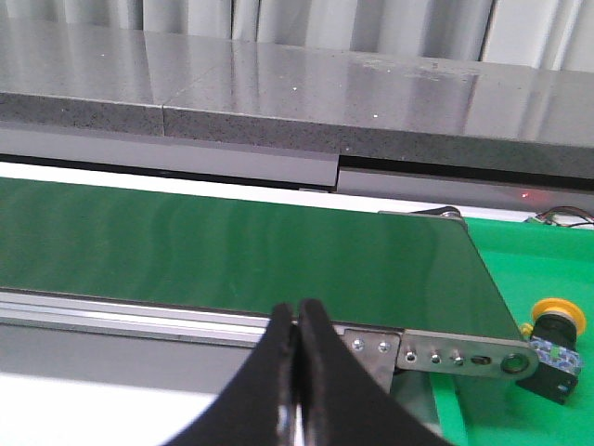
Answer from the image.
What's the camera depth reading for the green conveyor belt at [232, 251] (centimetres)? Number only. 33.9
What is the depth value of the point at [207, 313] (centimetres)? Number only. 27.9
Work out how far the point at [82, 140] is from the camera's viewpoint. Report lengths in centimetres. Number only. 59.2
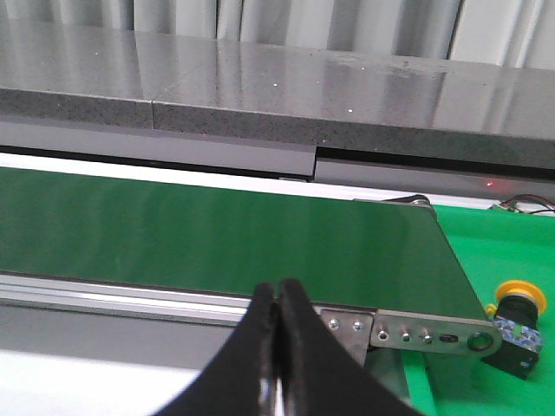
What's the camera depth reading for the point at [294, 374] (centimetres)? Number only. 7.4
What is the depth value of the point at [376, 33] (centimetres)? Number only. 107.7
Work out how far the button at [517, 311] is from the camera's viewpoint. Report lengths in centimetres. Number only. 34.6
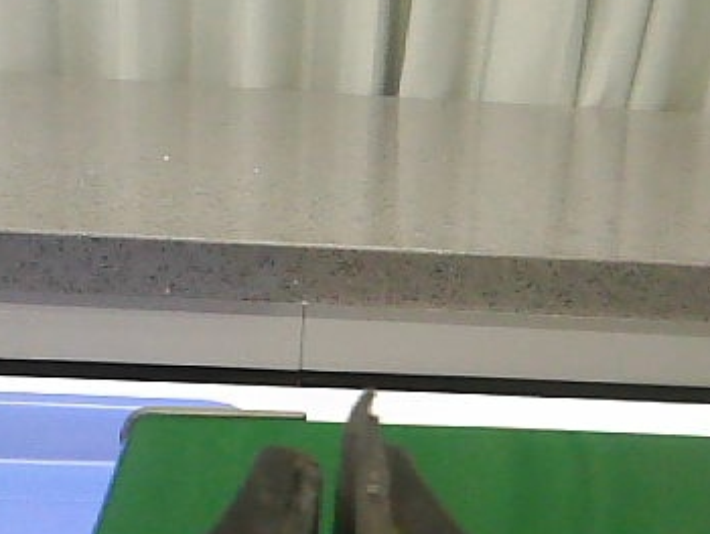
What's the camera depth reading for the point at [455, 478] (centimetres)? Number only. 40.6
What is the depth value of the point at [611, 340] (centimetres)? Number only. 63.4
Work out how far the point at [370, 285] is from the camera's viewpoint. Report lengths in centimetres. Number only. 61.5
